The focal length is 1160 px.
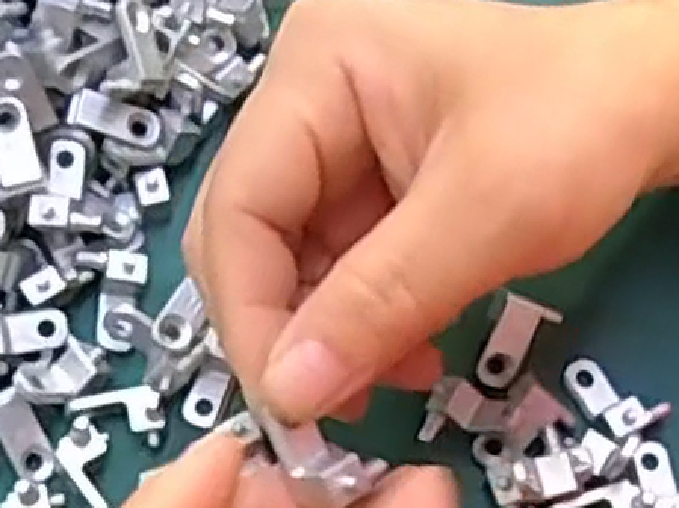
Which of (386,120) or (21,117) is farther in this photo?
(21,117)

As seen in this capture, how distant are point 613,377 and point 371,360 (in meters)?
0.098

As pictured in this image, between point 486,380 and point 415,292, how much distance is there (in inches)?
3.36

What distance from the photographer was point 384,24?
0.218m

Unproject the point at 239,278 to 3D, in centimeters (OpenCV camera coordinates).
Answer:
(-1.9, 0.5, 21.8)

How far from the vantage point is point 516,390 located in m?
0.280

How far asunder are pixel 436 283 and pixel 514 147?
29 millimetres

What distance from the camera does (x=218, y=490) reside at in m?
0.199

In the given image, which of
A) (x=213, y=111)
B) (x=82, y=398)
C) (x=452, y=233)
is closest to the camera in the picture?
(x=452, y=233)

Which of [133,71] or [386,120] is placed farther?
[133,71]

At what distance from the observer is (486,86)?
21.5 centimetres

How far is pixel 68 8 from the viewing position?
0.289 m

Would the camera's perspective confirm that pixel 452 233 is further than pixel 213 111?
No

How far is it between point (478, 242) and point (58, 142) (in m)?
0.126

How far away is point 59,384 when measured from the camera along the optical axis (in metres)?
0.274

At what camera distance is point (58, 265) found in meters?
0.283

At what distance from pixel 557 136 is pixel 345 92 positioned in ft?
0.131

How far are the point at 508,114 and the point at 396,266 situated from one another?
1.40 inches

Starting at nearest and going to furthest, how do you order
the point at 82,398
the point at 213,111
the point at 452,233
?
1. the point at 452,233
2. the point at 82,398
3. the point at 213,111

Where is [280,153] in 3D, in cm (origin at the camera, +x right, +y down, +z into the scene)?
(-1.1, -1.9, 21.6)

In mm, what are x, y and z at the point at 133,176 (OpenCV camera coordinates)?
(-52, -20, 295)

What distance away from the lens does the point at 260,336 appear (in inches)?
8.59

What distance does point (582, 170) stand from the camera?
21.4 centimetres
